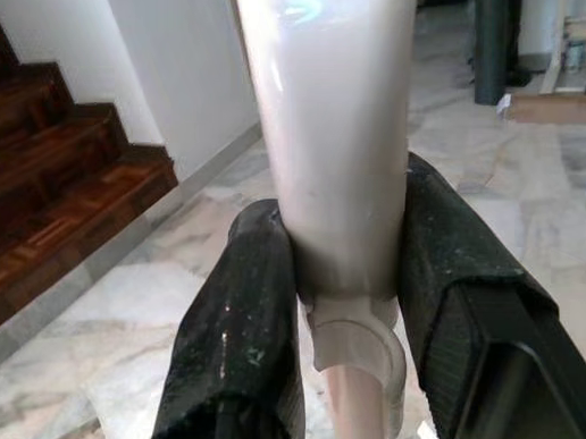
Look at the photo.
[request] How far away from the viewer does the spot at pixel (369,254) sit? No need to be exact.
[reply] 7 centimetres.
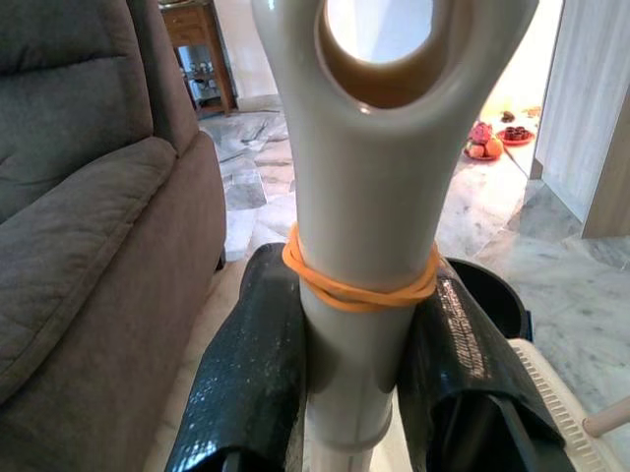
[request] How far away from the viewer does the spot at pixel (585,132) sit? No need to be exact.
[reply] 125 centimetres.
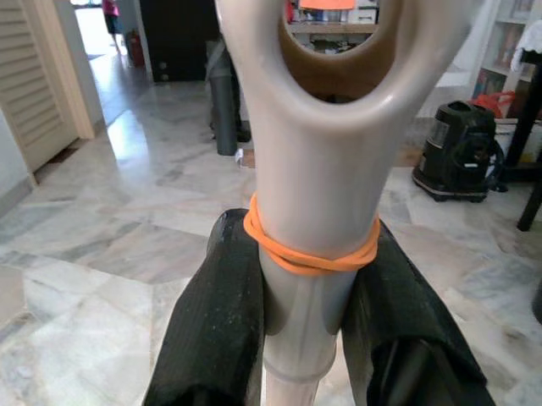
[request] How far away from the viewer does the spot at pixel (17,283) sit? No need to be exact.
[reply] 121 centimetres.
